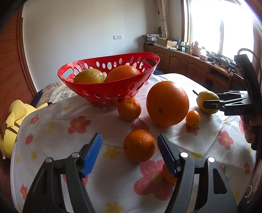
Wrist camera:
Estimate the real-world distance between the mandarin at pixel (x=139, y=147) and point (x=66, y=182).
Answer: ~13 centimeters
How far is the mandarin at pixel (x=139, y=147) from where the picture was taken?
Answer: ~11 centimeters
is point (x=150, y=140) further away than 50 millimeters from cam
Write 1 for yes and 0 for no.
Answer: 1
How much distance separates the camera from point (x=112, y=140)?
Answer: ~16 centimeters
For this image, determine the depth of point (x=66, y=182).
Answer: ~10 centimeters
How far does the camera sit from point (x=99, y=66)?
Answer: ~31 centimeters
